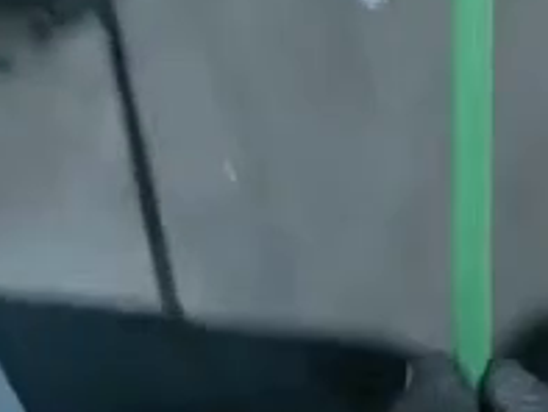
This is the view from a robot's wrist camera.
For the surface at (129, 43) versus the surface at (401, 310), the deeper object is the surface at (129, 43).
The surface at (23, 271) is at a depth of 2.46 metres.
The distance from the camera to the surface at (76, 185) exceeds that to the surface at (182, 123) by 0.33 metres.
Along the camera's viewing axis, the surface at (421, 93) is 1.40 metres out.
The camera sees the surface at (240, 126) at a depth of 1.77 metres.
The 3D distance between the surface at (182, 123) and the surface at (421, 93) comes to 0.67 metres.
